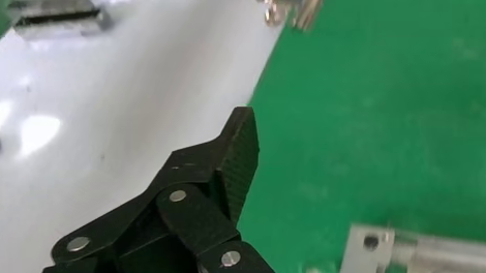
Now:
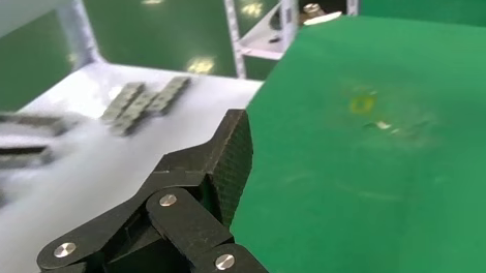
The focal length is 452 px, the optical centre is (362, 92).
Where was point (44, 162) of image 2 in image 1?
out of view
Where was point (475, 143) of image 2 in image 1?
out of view
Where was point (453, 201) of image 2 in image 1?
out of view
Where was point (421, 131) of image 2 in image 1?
out of view
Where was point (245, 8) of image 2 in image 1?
out of view
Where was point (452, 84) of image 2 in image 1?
out of view
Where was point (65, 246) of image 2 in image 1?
on the gripper
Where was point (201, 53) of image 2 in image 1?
out of view
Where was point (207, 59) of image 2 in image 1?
out of view
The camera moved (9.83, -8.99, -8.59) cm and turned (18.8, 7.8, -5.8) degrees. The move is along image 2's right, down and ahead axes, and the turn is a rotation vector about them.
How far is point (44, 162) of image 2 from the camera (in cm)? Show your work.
Same point in image 1: out of view, so can't triangulate
Depth by eye ≈ 64.8 cm
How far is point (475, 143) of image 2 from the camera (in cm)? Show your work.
Same point in image 1: out of view, so can't triangulate
Depth by eye ≈ 57.6 cm
